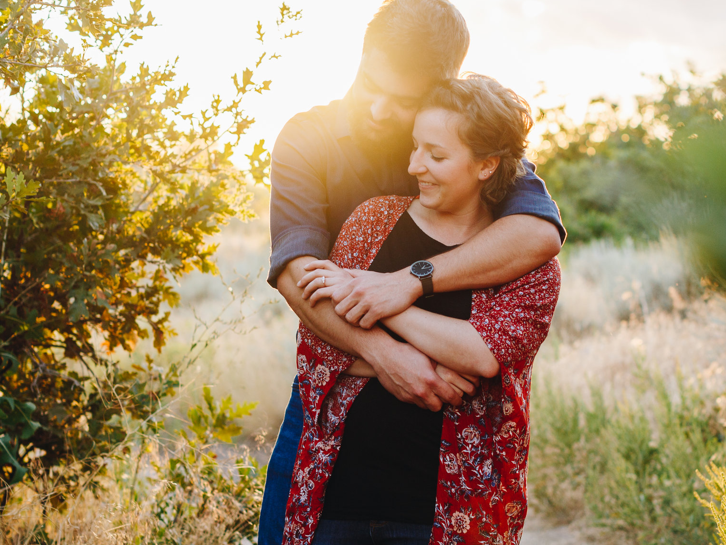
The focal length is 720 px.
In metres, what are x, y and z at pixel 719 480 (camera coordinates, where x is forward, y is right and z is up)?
(2.31, 1.18, -0.69)

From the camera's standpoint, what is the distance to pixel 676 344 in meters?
5.75

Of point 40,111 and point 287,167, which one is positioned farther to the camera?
point 40,111

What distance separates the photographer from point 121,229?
2770 mm

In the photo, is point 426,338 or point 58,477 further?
point 58,477

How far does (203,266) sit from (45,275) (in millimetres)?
590

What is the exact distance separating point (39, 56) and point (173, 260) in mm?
930

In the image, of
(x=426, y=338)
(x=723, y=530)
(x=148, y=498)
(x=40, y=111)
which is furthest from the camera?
(x=148, y=498)

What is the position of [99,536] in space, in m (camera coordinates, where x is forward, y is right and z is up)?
(2.66, -0.95, -0.95)

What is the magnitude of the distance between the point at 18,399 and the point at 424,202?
184 centimetres

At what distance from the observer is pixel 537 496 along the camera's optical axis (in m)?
4.58

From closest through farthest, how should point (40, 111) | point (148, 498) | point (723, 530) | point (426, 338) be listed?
point (426, 338)
point (723, 530)
point (40, 111)
point (148, 498)

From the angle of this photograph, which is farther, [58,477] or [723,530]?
[58,477]

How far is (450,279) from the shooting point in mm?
1674

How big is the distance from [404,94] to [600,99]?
19.4m

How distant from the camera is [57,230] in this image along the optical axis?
2674mm

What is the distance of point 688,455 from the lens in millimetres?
3806

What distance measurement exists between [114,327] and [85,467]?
55 centimetres

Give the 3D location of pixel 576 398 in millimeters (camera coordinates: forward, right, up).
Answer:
(4872, 1471, -867)

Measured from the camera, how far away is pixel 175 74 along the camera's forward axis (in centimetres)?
274

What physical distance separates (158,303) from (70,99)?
0.97 meters

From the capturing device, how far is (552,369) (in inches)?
226

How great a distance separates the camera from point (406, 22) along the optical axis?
5.57ft
